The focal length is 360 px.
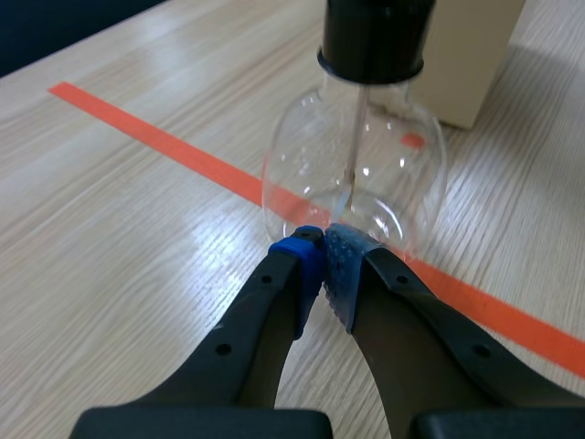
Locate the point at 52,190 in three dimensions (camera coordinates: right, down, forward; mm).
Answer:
(-178, -27, 260)

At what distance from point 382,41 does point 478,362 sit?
99mm

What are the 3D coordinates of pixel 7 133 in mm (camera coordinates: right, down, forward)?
(-246, -81, 304)

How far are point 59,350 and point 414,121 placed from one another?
0.209 meters

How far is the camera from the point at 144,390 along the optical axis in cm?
17.4

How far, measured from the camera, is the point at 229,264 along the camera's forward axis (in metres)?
0.217

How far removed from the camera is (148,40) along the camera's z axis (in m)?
0.400

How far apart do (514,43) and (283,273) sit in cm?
40.9

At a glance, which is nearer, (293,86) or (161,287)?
(161,287)

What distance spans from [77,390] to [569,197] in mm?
317

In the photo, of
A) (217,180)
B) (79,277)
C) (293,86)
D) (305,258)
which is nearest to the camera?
(305,258)

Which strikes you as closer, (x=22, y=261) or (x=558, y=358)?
(x=558, y=358)

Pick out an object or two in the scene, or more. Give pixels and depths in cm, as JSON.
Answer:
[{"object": "flask", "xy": [356, 175], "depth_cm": 14.9}]

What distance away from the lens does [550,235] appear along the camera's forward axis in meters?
0.223

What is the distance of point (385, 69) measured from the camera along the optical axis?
124mm

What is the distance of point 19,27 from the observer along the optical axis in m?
0.388

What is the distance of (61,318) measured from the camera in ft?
0.653

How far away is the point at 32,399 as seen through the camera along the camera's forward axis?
0.174m
